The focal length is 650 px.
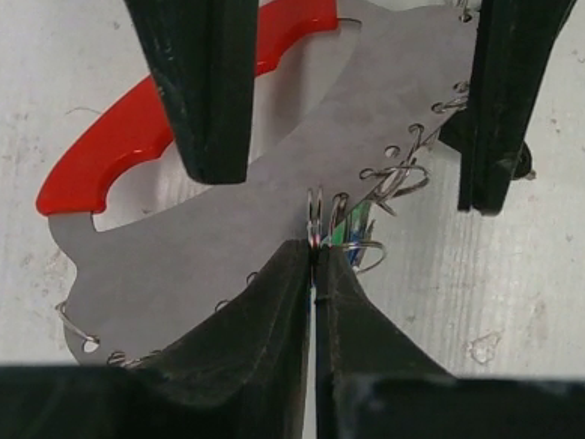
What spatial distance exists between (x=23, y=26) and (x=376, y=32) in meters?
0.12

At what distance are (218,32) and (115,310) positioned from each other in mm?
75

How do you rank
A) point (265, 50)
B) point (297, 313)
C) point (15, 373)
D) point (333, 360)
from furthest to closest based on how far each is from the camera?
1. point (265, 50)
2. point (297, 313)
3. point (333, 360)
4. point (15, 373)

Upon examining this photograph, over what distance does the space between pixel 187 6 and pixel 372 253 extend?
13.5 centimetres

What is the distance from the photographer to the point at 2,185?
22.8 cm

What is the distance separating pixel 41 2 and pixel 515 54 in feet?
0.60

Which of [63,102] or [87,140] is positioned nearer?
[87,140]

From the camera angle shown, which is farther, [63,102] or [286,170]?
[63,102]

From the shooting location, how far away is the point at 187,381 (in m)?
0.07

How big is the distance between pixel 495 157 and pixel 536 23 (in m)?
0.03

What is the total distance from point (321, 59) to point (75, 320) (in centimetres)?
11.9

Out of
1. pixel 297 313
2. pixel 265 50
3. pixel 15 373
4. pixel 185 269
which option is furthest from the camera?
pixel 265 50

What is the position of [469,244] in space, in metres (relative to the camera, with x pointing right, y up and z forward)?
(0.063, -0.009, 0.229)

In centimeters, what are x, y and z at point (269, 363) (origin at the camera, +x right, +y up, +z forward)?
(-0.3, -1.8, 8.3)

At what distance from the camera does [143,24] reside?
0.360ft

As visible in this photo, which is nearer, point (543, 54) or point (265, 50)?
point (543, 54)

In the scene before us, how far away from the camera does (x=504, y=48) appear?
0.10m

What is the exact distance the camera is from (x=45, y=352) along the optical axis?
9.11 inches

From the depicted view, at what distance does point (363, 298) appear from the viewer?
109 mm

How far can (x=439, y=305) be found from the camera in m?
0.23

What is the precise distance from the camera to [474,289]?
0.23m

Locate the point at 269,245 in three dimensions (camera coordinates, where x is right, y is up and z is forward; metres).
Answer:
(-0.005, -0.006, 0.163)

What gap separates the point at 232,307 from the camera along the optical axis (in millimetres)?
104
